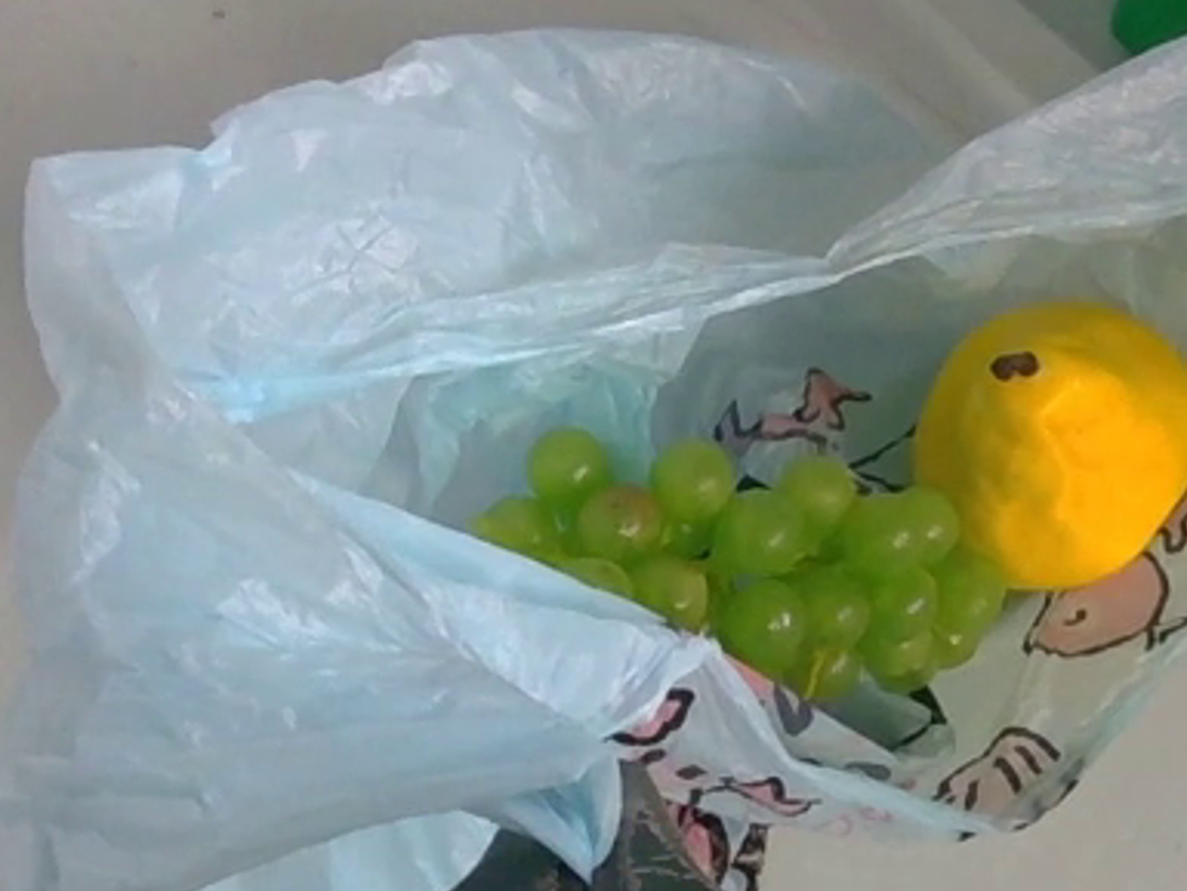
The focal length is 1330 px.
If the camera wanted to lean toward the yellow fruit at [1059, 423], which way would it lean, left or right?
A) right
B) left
A

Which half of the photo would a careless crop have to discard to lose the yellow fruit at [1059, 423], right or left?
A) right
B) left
A

